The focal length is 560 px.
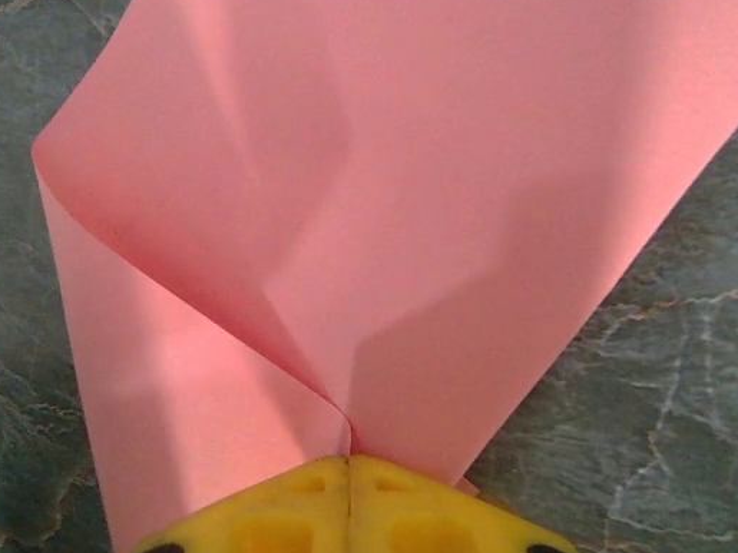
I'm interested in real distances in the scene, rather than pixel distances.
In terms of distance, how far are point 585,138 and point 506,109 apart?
0.012 meters

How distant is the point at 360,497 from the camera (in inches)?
2.96

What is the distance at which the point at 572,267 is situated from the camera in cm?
8.0

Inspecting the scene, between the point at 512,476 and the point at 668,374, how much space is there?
0.027 metres

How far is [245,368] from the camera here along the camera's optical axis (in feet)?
0.320

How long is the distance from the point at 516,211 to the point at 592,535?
0.159 ft

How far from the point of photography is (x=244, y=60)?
94mm

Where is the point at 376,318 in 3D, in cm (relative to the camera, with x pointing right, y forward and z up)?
(0.1, 9.0, -0.7)

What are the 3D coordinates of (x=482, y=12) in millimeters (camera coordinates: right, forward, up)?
(16, 81, 38)

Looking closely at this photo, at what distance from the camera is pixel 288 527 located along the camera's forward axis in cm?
7.1

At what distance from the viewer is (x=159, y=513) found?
10.6 centimetres

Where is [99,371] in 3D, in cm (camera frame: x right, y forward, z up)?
(-5.4, 11.0, -1.9)

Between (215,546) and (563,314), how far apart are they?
0.181 ft

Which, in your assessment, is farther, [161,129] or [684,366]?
[161,129]

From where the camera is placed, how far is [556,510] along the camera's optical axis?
0.274ft

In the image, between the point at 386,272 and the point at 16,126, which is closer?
the point at 386,272

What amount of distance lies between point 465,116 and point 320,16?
0.029 m

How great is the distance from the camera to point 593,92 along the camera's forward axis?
0.253 ft

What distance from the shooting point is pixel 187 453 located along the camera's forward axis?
103 mm
